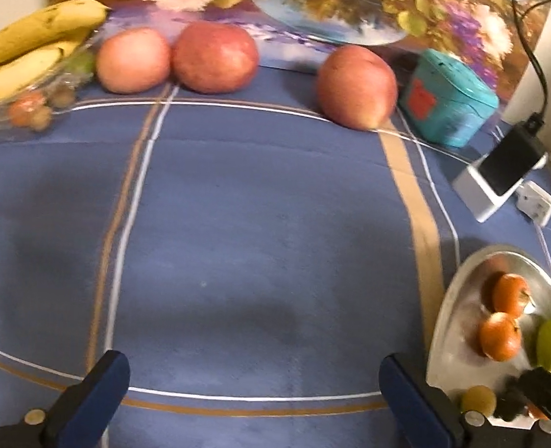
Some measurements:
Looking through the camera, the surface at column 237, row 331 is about 152 mm away.
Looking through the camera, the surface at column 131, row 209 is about 179 mm away.
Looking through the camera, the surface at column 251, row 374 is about 142 mm away.
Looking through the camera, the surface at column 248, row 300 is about 162 mm away.
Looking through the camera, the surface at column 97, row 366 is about 78 mm away.
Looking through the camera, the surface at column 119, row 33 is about 212 mm away.
